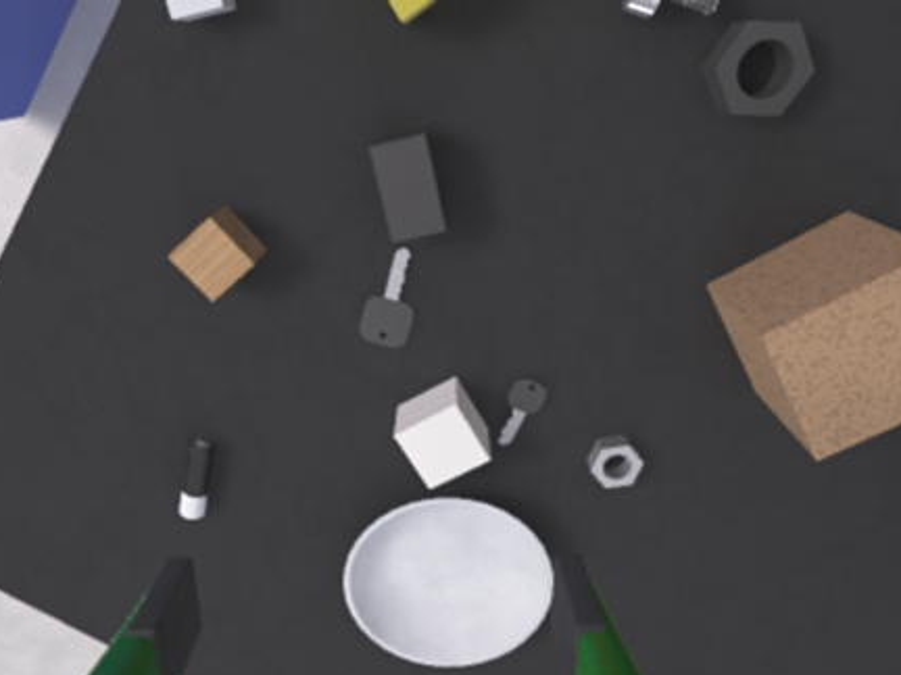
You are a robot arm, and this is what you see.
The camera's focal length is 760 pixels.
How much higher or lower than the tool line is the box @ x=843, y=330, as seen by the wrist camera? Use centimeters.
0.3cm up.
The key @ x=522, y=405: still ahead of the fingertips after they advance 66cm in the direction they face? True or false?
False.
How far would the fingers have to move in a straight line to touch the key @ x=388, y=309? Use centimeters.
26.9cm.
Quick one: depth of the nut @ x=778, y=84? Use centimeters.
35.1cm.
